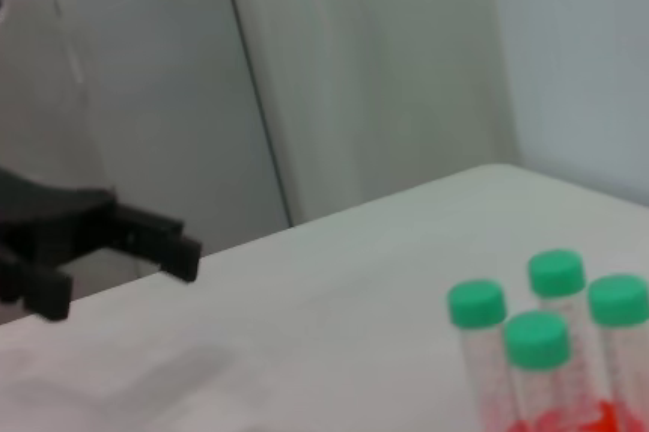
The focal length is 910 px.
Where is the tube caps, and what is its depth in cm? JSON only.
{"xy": [615, 301], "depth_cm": 31.0}
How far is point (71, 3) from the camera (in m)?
1.957
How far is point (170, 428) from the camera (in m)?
0.553
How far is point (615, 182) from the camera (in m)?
0.793
